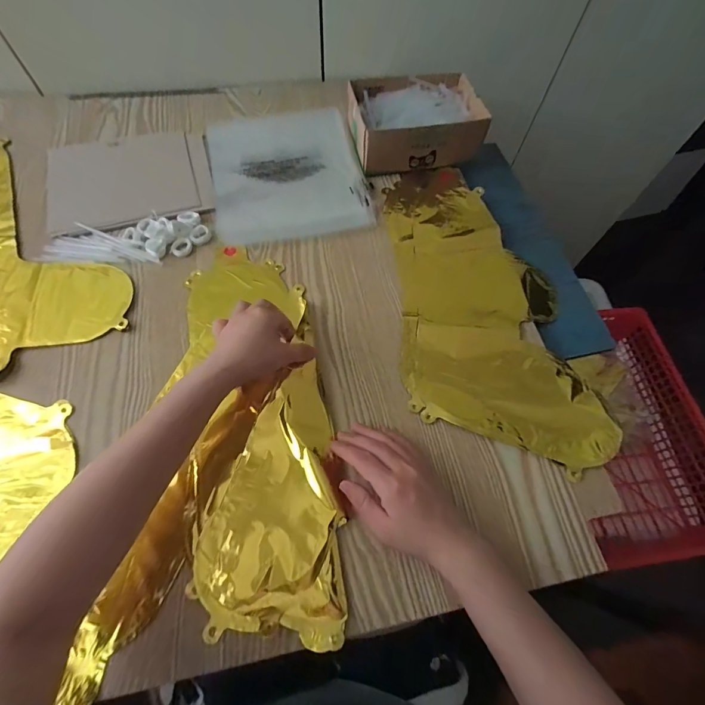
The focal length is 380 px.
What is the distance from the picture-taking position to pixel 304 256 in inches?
19.68

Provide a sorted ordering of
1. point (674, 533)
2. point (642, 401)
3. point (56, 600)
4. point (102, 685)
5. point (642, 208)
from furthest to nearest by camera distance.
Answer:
point (642, 208) → point (642, 401) → point (674, 533) → point (102, 685) → point (56, 600)

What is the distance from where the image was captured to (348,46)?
66.0cm

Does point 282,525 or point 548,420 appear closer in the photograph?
point 282,525

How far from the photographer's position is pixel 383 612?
32.7 cm

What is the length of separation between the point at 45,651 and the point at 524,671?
328 mm

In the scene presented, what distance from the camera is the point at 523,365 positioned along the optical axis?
43.7 cm

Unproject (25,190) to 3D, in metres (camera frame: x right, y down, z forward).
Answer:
(-0.462, -0.229, 0.532)

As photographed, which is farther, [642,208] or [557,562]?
[642,208]

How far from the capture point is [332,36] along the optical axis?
0.644 metres

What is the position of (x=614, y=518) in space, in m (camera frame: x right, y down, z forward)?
(0.517, 0.327, 0.745)

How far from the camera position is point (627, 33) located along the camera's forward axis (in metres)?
0.523

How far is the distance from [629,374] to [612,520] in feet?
1.041

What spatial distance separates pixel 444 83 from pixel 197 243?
0.451 meters

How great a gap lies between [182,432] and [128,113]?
593 mm

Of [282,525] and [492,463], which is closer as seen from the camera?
[282,525]

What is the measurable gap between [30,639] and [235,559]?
0.476 feet

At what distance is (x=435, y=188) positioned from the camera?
1.855ft

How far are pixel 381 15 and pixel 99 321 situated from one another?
0.661m

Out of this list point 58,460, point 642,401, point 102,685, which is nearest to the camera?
point 102,685

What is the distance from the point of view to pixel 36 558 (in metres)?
0.240

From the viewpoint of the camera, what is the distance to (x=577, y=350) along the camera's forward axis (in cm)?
48.3

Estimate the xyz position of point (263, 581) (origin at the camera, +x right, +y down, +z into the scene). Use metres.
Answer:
(-0.078, 0.201, 0.331)
